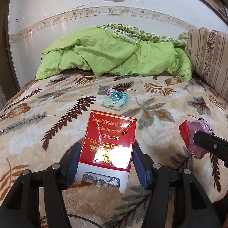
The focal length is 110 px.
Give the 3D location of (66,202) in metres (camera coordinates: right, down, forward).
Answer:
(-0.066, 0.128, 0.104)

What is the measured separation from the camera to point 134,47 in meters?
0.56

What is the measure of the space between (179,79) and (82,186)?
0.74 metres

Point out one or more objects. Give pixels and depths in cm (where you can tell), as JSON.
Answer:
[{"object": "small teal tissue packet", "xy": [115, 99], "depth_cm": 32.4}, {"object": "pink scrap", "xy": [110, 90], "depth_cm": 36.8}, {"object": "striped cushion", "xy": [221, 66]}, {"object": "red cigarette pack", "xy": [109, 140], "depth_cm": 10.9}, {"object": "leaf-patterned beige blanket", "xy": [36, 126], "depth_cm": 23.7}, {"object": "bunched green quilt", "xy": [107, 54], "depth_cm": 51.1}]

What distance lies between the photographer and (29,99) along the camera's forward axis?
0.38 m

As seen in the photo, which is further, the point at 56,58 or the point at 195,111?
the point at 56,58

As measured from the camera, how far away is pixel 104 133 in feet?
0.37

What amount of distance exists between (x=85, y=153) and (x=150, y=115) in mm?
231

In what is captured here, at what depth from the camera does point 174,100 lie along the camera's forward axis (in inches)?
14.01

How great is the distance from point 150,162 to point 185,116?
0.27 m

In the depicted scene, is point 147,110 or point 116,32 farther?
point 116,32

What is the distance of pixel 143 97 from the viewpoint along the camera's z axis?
37.2 centimetres

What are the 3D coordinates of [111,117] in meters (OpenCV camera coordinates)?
(-0.002, 0.004, 0.122)

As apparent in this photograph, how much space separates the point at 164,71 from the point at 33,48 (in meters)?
1.15

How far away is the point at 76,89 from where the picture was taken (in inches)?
16.72

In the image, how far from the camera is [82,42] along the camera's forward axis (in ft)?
1.61

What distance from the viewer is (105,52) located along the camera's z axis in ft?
1.67

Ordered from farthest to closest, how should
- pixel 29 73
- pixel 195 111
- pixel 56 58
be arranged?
pixel 29 73
pixel 56 58
pixel 195 111
